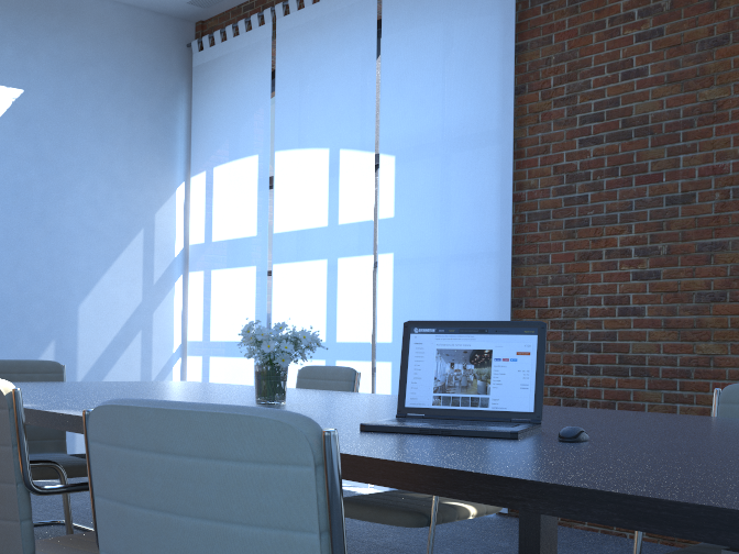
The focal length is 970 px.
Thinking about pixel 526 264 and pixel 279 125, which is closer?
pixel 526 264

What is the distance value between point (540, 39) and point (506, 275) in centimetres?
144

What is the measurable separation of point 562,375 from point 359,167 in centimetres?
228

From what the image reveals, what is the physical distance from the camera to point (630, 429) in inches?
102

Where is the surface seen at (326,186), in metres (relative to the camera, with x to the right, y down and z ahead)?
(-0.33, -0.68, 7.38)

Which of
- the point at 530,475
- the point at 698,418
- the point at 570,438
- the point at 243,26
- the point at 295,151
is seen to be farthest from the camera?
the point at 243,26

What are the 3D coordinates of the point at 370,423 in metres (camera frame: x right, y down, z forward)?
(0.00, 0.36, 2.35)

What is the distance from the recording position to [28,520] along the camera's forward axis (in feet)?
7.93

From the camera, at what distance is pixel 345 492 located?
6.80m

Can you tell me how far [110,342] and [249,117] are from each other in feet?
7.44

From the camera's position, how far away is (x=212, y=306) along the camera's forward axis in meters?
8.46

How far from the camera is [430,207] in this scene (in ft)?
21.4

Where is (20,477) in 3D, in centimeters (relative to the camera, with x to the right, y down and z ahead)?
(-88, 50, 241)

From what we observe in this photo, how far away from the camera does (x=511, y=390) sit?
2507mm

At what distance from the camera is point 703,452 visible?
2.00m

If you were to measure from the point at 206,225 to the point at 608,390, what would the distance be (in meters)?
4.32

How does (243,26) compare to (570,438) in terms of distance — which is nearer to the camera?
(570,438)

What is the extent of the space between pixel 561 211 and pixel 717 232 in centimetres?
101

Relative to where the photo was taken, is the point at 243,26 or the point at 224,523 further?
the point at 243,26

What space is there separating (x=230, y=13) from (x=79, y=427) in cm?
663

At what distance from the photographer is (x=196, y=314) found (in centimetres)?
865

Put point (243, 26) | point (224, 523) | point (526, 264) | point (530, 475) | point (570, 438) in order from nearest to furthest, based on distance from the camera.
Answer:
point (224, 523) < point (530, 475) < point (570, 438) < point (526, 264) < point (243, 26)

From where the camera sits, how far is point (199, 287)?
340 inches
